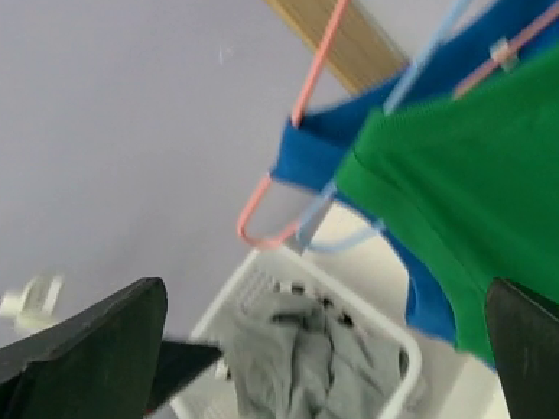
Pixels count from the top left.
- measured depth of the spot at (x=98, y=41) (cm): 71.1
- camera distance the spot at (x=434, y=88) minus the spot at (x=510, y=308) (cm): 21.6
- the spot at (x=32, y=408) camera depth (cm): 8.7
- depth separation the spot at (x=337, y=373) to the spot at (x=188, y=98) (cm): 17.2
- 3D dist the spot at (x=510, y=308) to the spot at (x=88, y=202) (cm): 69.6
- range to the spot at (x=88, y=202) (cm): 75.4
